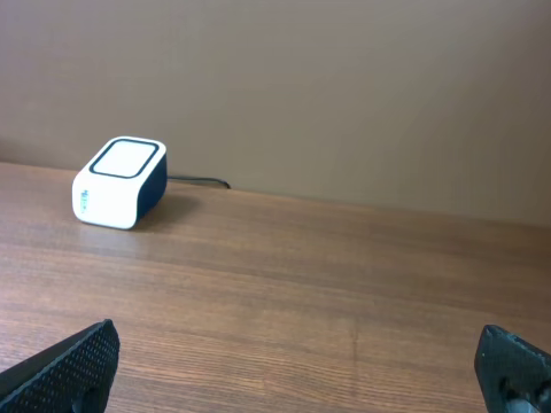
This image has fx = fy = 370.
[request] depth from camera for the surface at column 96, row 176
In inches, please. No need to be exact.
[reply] roughly 19 inches
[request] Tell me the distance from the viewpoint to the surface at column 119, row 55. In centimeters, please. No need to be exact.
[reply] roughly 58 centimeters
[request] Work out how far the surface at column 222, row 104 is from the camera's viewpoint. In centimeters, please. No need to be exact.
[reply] roughly 59 centimeters
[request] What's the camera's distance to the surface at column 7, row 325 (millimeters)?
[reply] roughly 338 millimeters
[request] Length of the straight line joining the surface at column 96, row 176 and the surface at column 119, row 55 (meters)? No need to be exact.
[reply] roughly 0.21 meters
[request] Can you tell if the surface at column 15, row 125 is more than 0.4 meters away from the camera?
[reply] yep
